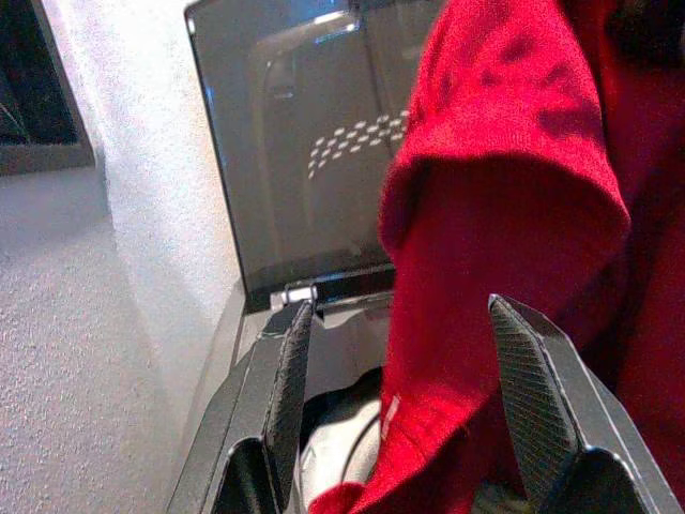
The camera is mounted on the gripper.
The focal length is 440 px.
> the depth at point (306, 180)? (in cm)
Roughly 43.0 centimetres.
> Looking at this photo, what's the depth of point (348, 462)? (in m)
That's 0.419 metres.
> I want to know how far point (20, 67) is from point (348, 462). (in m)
Roughly 0.549 metres in a straight line.
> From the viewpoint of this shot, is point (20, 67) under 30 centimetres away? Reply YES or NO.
NO
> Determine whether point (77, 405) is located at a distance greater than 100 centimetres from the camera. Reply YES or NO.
NO
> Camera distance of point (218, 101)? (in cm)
It's about 41.4 centimetres away.
